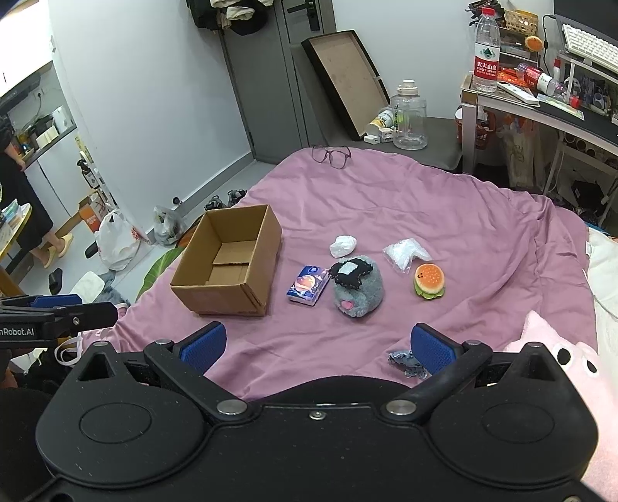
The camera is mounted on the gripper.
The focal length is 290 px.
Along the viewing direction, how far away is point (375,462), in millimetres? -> 41 millimetres.
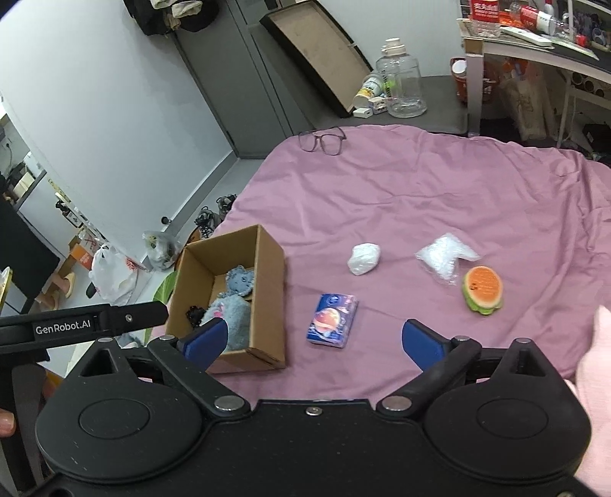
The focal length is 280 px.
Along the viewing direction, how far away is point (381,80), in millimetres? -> 822 millimetres.
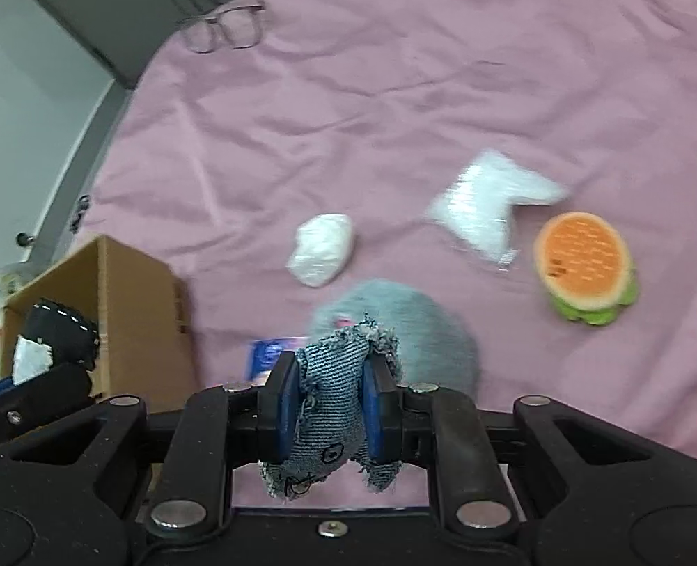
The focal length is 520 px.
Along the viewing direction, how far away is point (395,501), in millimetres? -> 276 millimetres.
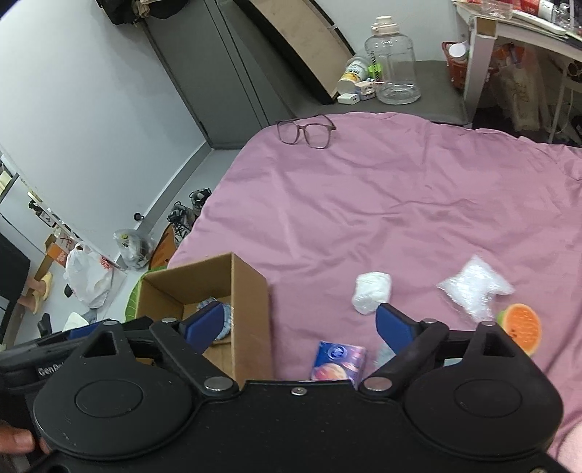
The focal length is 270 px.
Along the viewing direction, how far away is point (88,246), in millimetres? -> 1089 millimetres.
